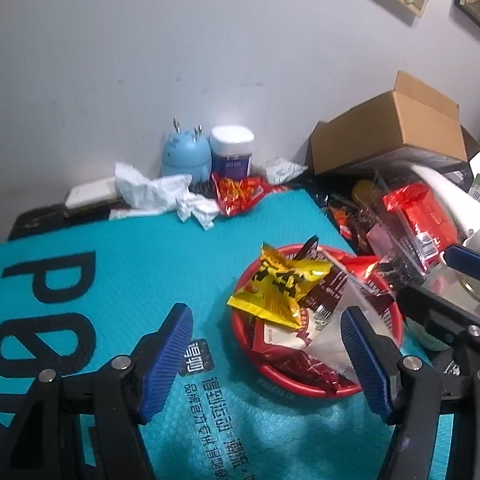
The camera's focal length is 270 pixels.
The real-world distance between the white-lidded jar seen at (229,141) and the cardboard box seen at (411,122) is approximately 28.6 cm.
The real-world distance between the red basket seen at (239,319) and the red snack pack seen at (237,197) is approximately 21.7 cm.
Of the blue humidifier and the red basket, the one with the larger depth is the blue humidifier.
Relative to the camera, the red snack pack seen at (237,197) sits at a depth of 40.7 cm.
Judging by eye, the cardboard box seen at (411,122) is 33.4 cm from the camera.
The breadth of the white-lidded jar is about 6.8 cm.
